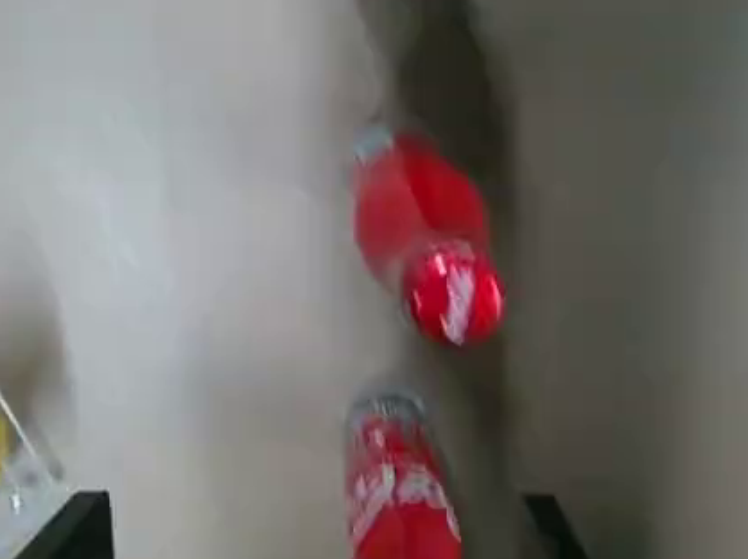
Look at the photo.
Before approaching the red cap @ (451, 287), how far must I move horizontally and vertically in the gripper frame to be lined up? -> 34mm to the right; 43mm up
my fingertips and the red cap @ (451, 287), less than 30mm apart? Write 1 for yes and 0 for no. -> 0
